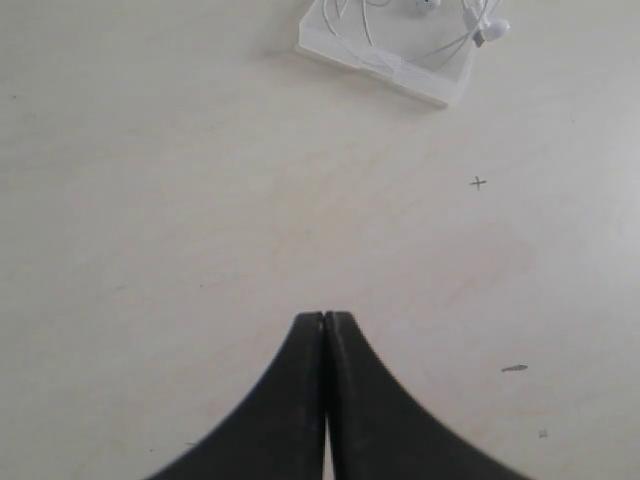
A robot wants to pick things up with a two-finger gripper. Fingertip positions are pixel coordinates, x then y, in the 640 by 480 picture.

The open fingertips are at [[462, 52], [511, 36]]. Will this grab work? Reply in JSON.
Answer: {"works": true}

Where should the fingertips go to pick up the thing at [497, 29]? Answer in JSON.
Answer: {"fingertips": [[439, 29], [530, 44]]}

